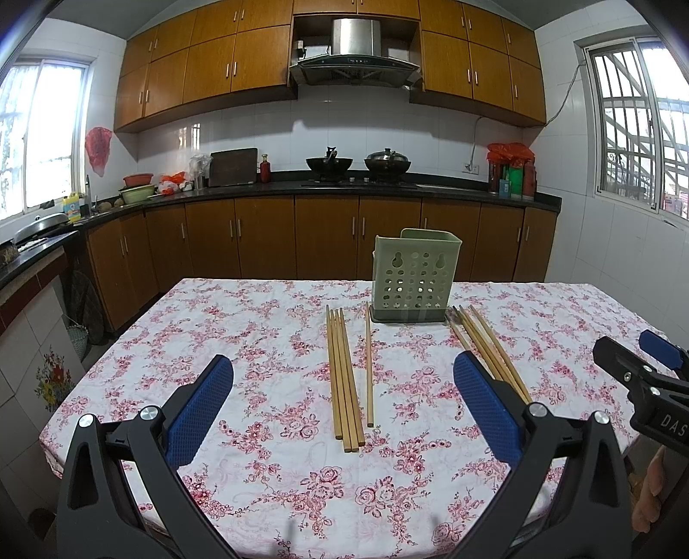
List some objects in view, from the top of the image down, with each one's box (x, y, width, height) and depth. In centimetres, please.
1. red plastic bag: [487, 142, 48, 26]; 165.0 cm
2. black cutting board: [209, 148, 49, 39]; 185.3 cm
3. red bottle: [260, 154, 11, 29]; 185.4 cm
4. black wok: [306, 157, 47, 23]; 159.1 cm
5. black wok: [364, 159, 47, 23]; 163.0 cm
6. red thermos: [522, 160, 14, 40]; 170.3 cm
7. red plastic bag: [159, 172, 27, 13]; 182.7 cm
8. green plastic utensil holder: [371, 228, 91, 95]; 39.7 cm
9. wooden chopstick: [456, 307, 48, 74]; 30.2 cm
10. wooden chopstick: [339, 308, 27, 139]; 26.0 cm
11. wooden chopstick: [330, 310, 23, 142]; 22.3 cm
12. wooden chopstick: [333, 311, 25, 141]; 23.9 cm

